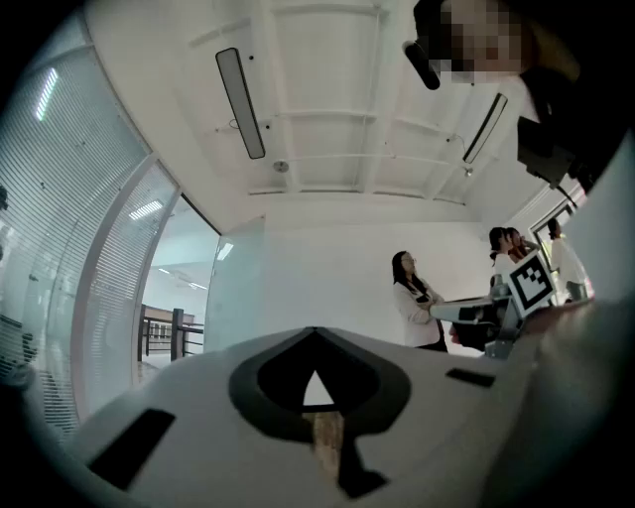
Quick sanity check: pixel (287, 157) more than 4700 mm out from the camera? no
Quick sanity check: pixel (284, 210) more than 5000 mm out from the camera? no
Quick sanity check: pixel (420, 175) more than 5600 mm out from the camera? no
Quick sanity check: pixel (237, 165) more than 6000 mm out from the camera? no
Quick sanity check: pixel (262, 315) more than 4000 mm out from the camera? no
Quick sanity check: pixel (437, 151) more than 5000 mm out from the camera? no
